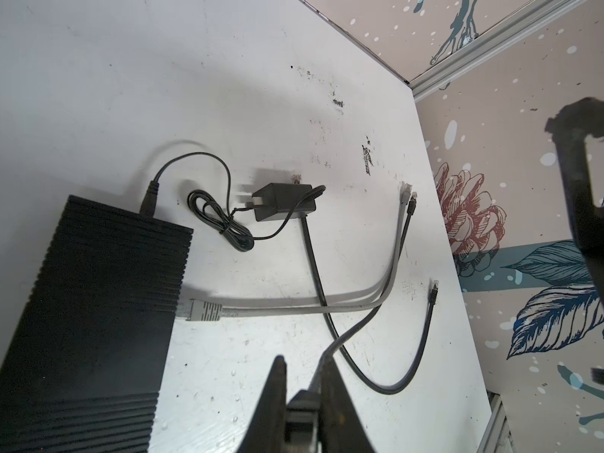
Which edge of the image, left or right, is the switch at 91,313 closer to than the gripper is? Left
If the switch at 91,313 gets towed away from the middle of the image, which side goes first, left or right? Left
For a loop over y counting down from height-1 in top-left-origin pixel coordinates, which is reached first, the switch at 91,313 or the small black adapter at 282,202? The switch
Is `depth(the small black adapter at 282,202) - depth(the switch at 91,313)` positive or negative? Positive
